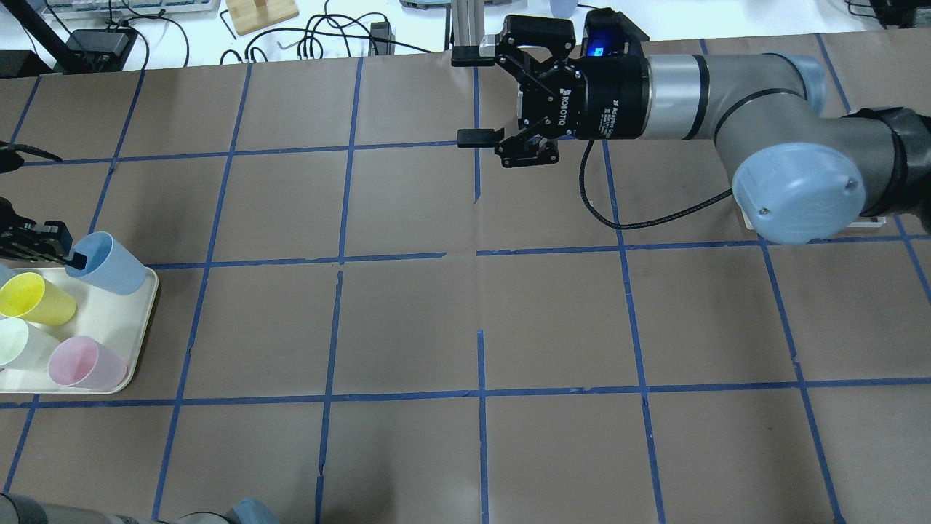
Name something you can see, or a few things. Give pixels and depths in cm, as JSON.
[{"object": "yellow cup", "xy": [25, 295], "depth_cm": 84.4}, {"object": "cream white cup", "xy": [23, 345], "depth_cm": 77.8}, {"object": "wooden stand", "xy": [246, 16], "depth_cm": 126.0}]
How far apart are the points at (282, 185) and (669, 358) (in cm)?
74.8
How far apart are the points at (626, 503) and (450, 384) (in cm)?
30.0
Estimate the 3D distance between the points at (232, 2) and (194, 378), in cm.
97.5
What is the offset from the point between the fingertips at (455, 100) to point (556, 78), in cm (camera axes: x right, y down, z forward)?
9.0, -0.8, -3.5
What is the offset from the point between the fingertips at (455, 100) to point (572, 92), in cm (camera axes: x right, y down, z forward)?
10.5, 0.2, -2.7
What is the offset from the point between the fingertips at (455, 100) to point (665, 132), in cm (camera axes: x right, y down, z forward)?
19.1, 3.6, -2.3
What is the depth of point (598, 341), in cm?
80.8
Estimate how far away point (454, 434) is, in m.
0.76
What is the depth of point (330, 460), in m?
0.76
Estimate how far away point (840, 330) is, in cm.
79.8
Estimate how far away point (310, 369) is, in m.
0.82
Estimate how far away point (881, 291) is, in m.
0.82
